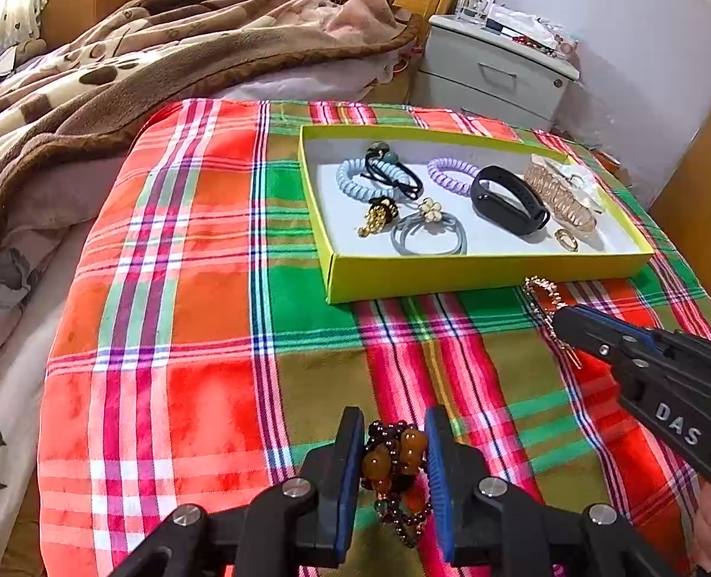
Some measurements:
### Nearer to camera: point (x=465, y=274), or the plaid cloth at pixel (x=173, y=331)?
That's the plaid cloth at pixel (x=173, y=331).

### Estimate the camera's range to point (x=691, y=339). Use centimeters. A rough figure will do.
Roughly 13 centimeters from the viewpoint.

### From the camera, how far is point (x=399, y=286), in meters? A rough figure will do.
0.19 meters.

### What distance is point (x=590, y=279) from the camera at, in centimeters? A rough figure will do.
I'd estimate 24 centimeters.

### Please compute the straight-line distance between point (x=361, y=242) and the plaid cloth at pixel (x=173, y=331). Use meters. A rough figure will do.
It's about 0.12 meters.

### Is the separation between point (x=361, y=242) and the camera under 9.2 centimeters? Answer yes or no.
no

